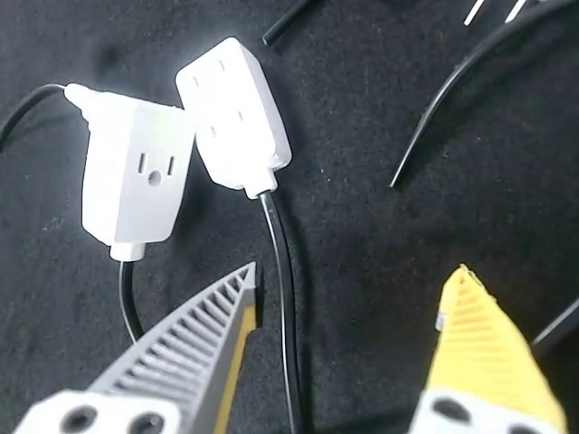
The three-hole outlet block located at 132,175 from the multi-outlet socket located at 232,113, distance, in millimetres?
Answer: around 42 mm
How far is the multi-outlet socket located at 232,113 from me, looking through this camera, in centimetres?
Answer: around 14.7 cm
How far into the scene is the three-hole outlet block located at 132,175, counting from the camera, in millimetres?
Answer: around 147 mm
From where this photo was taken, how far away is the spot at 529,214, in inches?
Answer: around 4.9 in
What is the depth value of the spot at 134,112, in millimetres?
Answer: around 142 mm
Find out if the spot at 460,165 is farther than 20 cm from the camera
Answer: no
